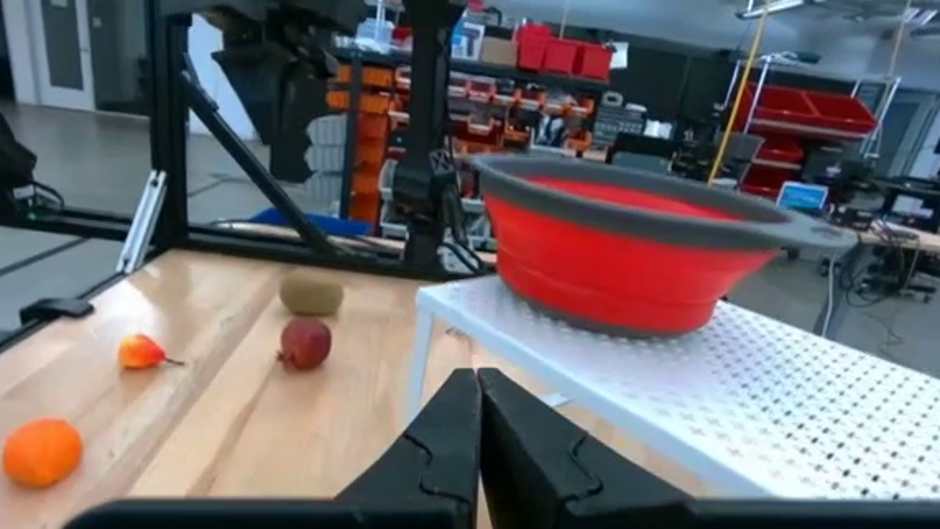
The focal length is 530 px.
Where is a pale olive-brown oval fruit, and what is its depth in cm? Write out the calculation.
Position in the image: (311, 294)
Opposite edges: (279, 292), (341, 297)
Span in the image = √((341 − 279)² + (297 − 292)²) = 62 px
Physical span ≈ 7.0 cm
Distance from the camera = focal length × physical span ÷ span in the image = 530 × 7.0 ÷ 62 = 59.8 cm
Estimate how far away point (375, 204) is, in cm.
270.2
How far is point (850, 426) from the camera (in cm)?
25.2
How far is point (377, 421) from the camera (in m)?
0.438
